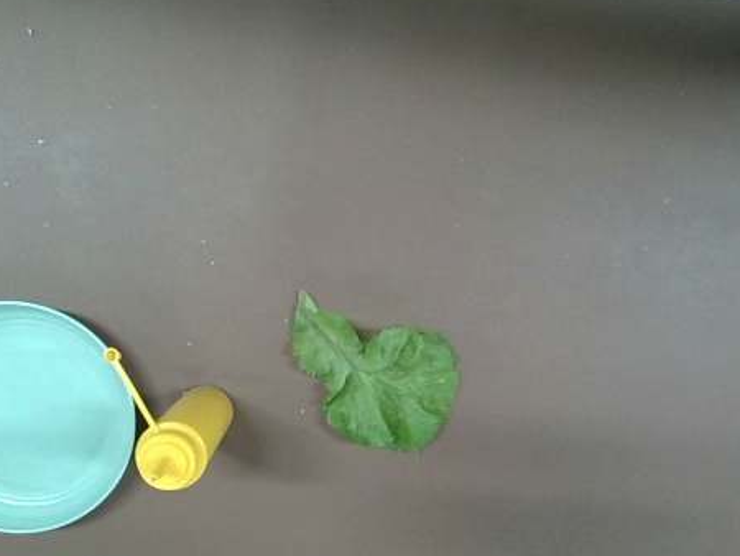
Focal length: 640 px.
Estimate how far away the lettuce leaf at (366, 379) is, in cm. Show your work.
Actual size: about 14.8 cm
Edges: (293, 356), (452, 406)
Size in pixels = sqrt((452 - 293)^2 + (406 - 356)^2) = 167 px
Depth = focal length * actual size / size in pixels = 640 * 14.8 / 167 = 56.7 cm
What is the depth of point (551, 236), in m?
0.56
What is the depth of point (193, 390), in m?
0.54
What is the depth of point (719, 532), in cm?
60.6
